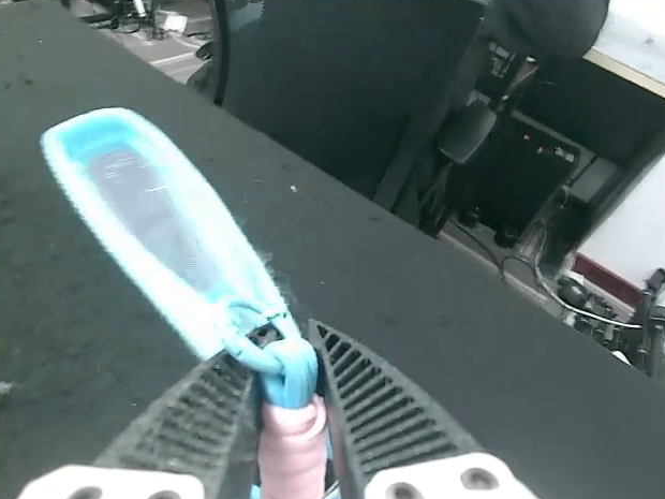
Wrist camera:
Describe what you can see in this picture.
A gripper holds a pink and light-blue item with a blue-edged, mesh-like loop over a dark surface, with a dark chair, a black box with red lights and some cables in the background.
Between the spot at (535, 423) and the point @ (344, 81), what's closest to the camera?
the spot at (535, 423)
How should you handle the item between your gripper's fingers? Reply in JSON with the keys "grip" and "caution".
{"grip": "Hold the narrow wrapped part gently but firmly between both fingers.", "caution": "Move slowly so the blue-edged loop doesn't snag or get bent."}
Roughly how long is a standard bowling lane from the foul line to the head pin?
About 18 metres (60 feet)
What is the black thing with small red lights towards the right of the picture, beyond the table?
It looks like a black computer case or similar electronic box standing under a desk.
